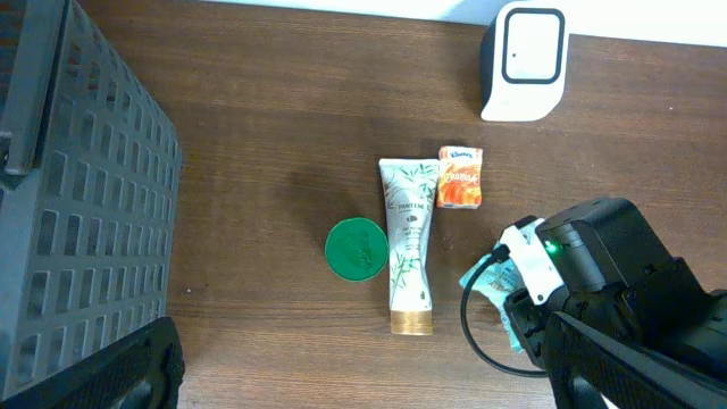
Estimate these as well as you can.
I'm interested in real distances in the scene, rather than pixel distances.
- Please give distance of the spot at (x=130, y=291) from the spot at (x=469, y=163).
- 15.2 inches.
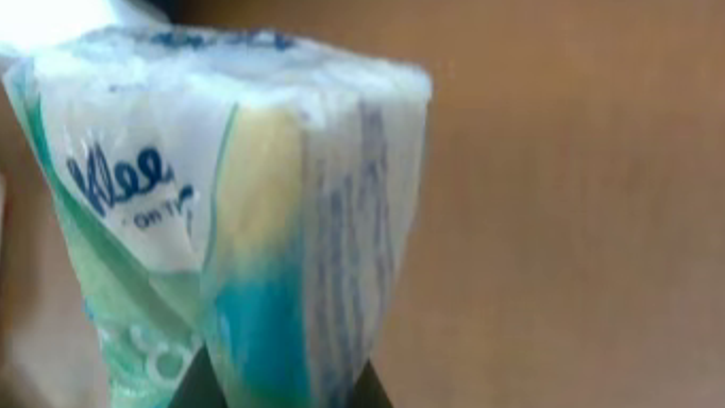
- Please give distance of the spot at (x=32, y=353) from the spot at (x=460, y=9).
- 8.1 inches.
